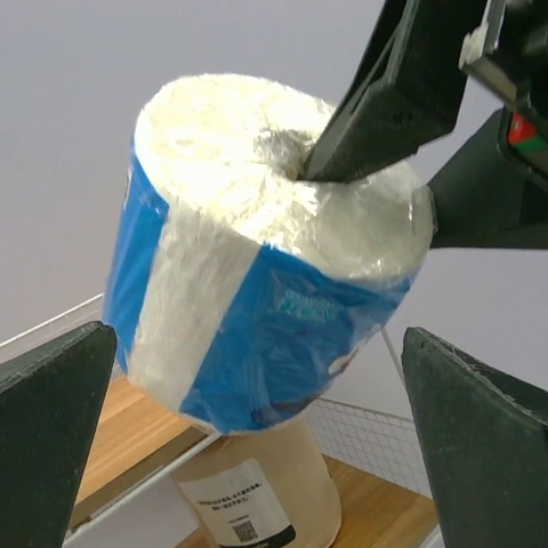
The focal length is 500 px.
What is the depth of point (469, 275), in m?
0.546
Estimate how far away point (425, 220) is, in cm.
17.0
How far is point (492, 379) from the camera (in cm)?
9.9
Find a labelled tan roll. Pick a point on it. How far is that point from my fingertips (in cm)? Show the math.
Where the fingertips would meet: pixel (255, 336), depth ≈ 14.9 cm
Labelled tan roll: pixel (256, 485), depth ≈ 33.1 cm
Forward = object depth − fingertip depth = 33.1 − 14.9 = 18.2 cm
Right of the fingertips ≈ -0.6 cm
Down from the fingertips ≈ 12.1 cm
Straight-line distance = √(forward² + right² + down²) = √(18.2² + (-0.6)² + 12.1²) = 21.9 cm
